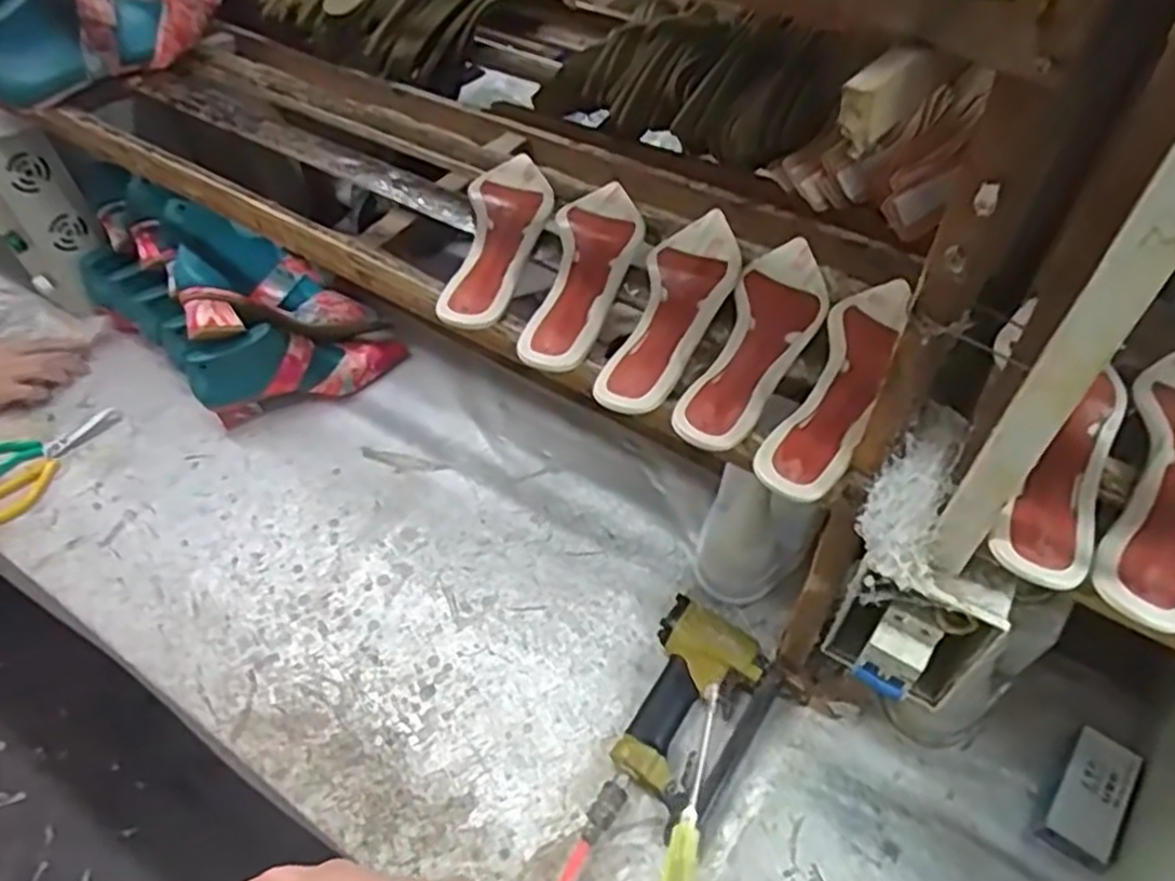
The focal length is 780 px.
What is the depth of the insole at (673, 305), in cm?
62.5
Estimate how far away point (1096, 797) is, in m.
0.656
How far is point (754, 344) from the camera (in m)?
0.599
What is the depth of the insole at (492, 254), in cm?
68.2
